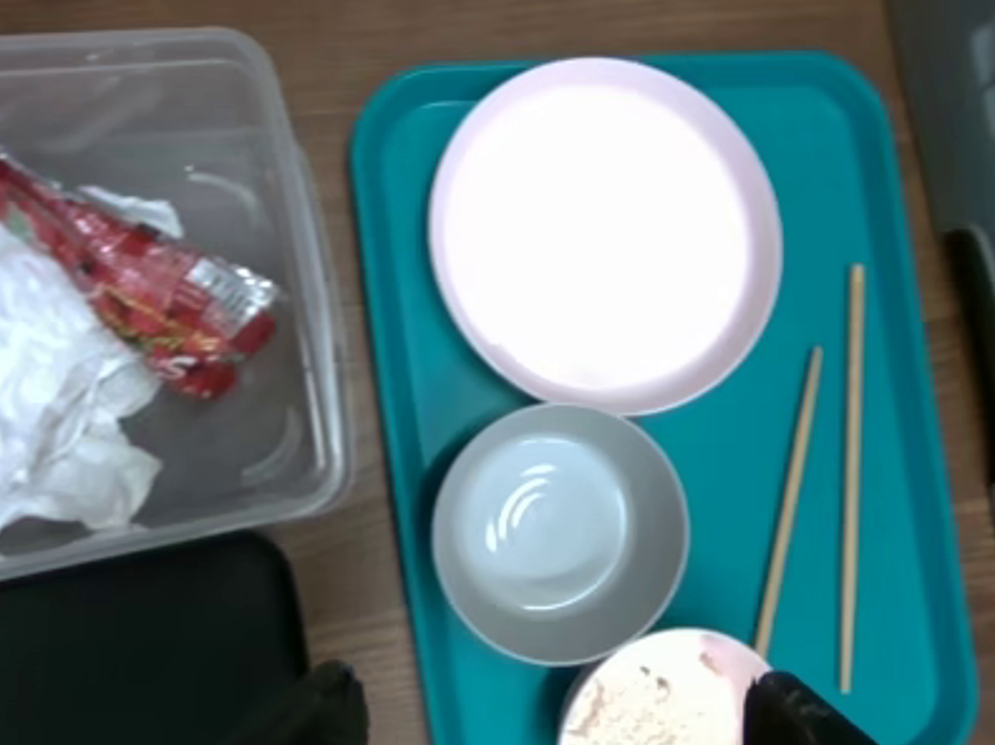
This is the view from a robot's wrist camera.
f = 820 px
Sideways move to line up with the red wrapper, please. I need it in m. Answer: 0.17 to the left
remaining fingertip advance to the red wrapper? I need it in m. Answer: 0.28
